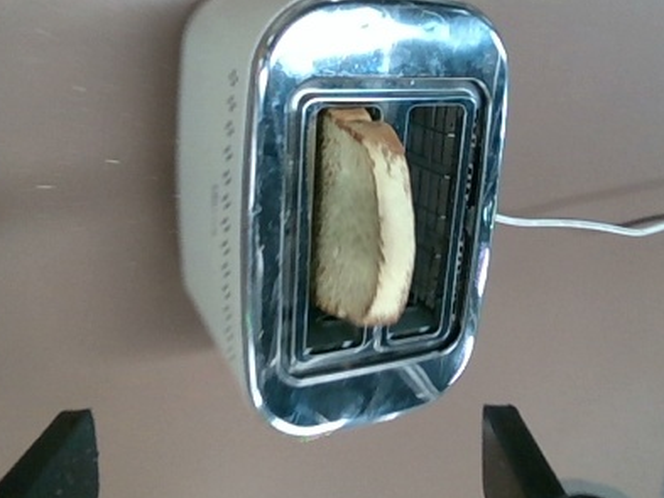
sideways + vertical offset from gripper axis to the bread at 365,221 2.7 cm to the right, 2.5 cm up
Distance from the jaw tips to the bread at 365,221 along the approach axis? about 14.3 cm
